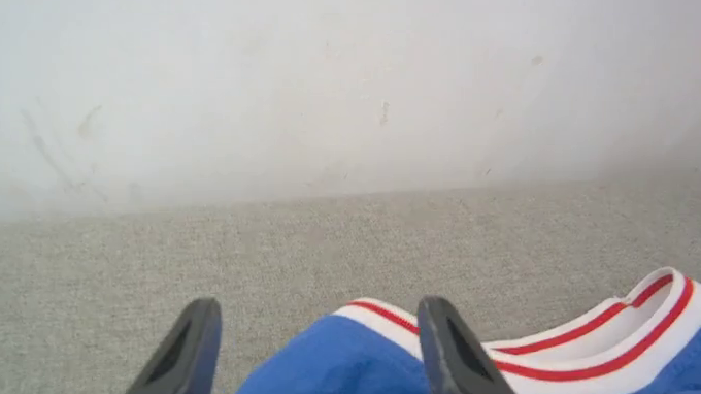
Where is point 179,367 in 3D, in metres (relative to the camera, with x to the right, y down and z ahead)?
(-0.028, 0.028, 0.080)

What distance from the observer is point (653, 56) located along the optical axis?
0.455 metres

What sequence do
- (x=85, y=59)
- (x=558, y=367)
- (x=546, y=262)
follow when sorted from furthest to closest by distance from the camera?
(x=85, y=59) > (x=546, y=262) > (x=558, y=367)

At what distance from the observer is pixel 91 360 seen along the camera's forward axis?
0.193 meters

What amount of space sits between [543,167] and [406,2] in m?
0.227

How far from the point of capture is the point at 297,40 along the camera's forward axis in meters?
0.375

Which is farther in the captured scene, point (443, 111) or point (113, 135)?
point (443, 111)

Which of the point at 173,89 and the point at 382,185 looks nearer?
the point at 173,89

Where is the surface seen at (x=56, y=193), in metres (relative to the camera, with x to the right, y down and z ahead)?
(-0.235, -0.003, 0.401)

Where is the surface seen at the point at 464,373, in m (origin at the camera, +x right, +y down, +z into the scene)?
(0.019, 0.029, 0.081)

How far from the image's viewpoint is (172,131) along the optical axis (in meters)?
0.395

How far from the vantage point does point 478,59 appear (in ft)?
1.373

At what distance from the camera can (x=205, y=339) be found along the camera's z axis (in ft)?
0.293

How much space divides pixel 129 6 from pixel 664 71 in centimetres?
43.9

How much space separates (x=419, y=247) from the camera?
0.929 feet

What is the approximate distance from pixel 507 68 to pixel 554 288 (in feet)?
0.734

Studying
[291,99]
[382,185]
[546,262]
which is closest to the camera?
[546,262]

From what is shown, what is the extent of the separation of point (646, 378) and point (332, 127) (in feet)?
0.969

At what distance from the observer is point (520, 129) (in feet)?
1.551

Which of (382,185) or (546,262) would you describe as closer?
(546,262)

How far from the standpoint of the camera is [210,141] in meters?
0.408

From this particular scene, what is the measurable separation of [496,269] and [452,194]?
7.5 cm

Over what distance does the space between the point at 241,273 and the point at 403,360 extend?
10.3 cm
